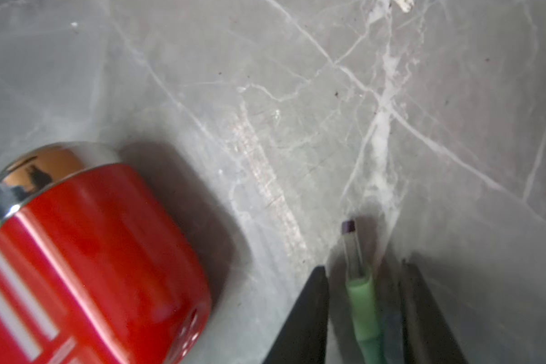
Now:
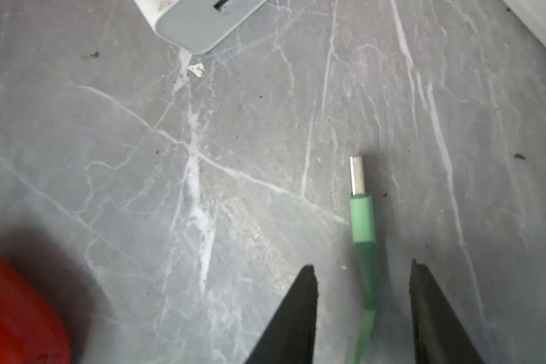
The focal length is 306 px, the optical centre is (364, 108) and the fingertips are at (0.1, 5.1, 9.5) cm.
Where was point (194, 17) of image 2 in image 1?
out of view
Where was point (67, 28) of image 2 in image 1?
out of view
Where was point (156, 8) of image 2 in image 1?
out of view
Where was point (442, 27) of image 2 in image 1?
out of view
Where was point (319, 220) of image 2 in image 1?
[542, 237]
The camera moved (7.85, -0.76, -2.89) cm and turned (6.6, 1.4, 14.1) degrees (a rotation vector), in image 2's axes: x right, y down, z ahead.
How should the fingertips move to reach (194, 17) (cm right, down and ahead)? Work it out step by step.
Match in image 1: out of view, so can't triangulate
Depth by eye ≈ 11.7 cm
Right of the camera ≈ -6.5 cm
Down from the camera ≈ -3.2 cm
From the fingertips = (right, down, depth) − fingertips = (-6.5, -3.2, 11.7) − (0.1, 5.1, 9.5) = (-6.6, -8.3, 2.2) cm
Is that point where the fingertips would close? no
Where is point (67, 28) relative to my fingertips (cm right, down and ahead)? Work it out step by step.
Match in image 1: out of view, so can't triangulate
Depth by eye ≈ 14.9 cm
Right of the camera ≈ -14.5 cm
Down from the camera ≈ -3.6 cm
From the fingertips = (right, down, depth) − fingertips = (-14.5, -3.6, 14.9) − (0.1, 5.1, 9.5) = (-14.6, -8.7, 5.4) cm
Is that point where the fingertips would close? no
